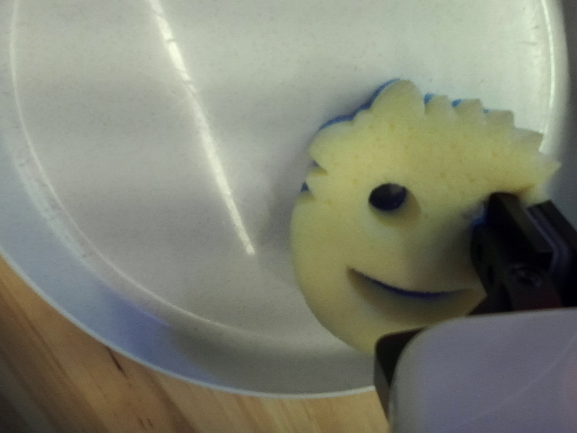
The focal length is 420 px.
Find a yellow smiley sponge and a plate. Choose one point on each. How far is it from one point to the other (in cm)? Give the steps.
Yellow smiley sponge: pixel (416, 156), depth ≈ 14.4 cm
Plate: pixel (146, 106), depth ≈ 16.8 cm
Gap across the image ≈ 10.5 cm
Depth gap = 16.8 - 14.4 = 2.4 cm
Distance = sqrt(gap across the image^2 + depth gap^2) = sqrt(10.5^2 + 2.4^2) = 10.8 cm
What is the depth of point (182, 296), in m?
0.197
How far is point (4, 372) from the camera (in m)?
0.209
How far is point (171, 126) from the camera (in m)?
0.171
